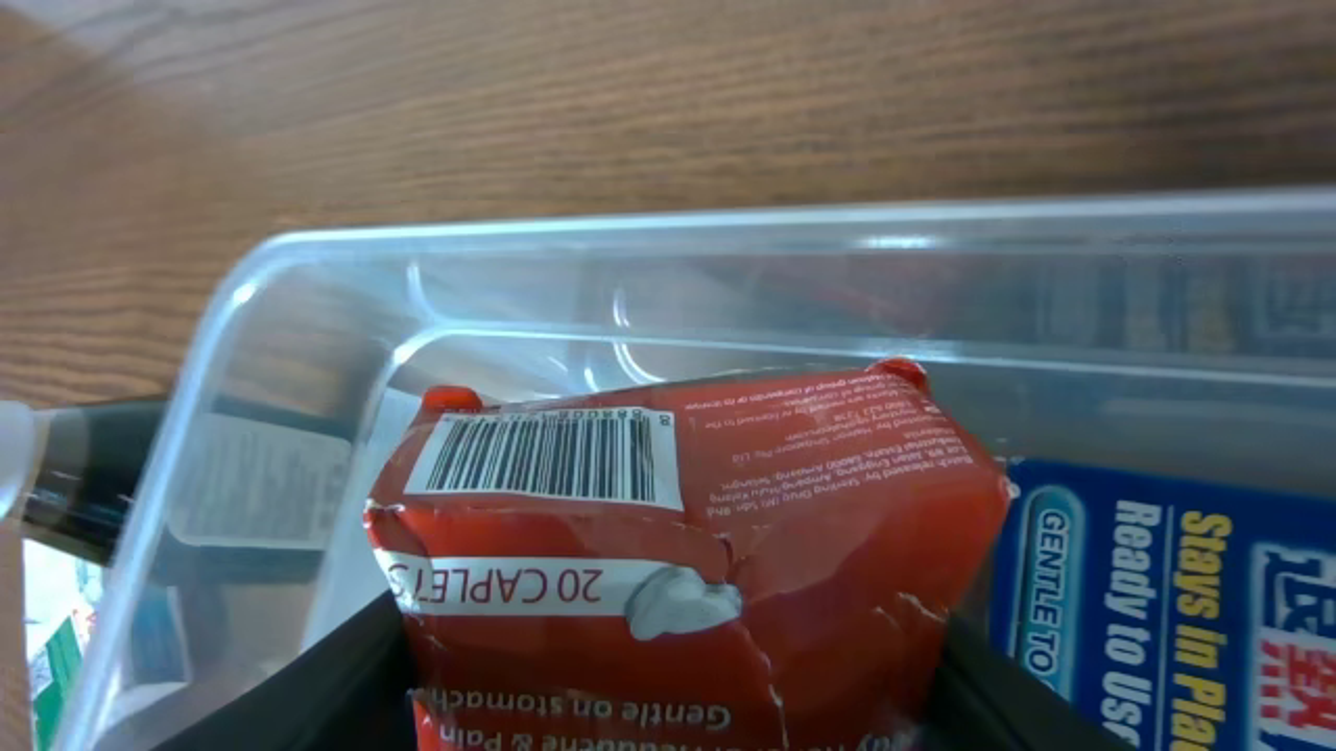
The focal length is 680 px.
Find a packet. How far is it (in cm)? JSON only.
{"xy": [679, 555], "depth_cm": 6.8}
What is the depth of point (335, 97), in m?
0.298
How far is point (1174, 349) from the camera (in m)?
0.135
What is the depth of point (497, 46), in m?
0.257
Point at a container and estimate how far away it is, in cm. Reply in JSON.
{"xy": [1115, 322], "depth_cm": 14.1}
